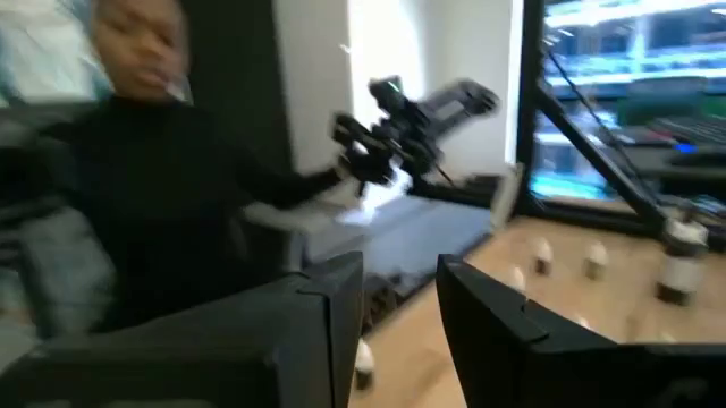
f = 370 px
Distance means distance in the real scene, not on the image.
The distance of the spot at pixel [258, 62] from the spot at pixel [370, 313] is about 152.8 cm.
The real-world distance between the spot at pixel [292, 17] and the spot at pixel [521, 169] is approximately 241.4 cm.
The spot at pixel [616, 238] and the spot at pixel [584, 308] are 23.3 cm apart.
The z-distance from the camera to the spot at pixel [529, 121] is 65.6 cm.
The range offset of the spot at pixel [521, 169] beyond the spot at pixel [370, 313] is 28.2 cm.
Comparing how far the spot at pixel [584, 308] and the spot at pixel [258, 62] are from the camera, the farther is the spot at pixel [258, 62].
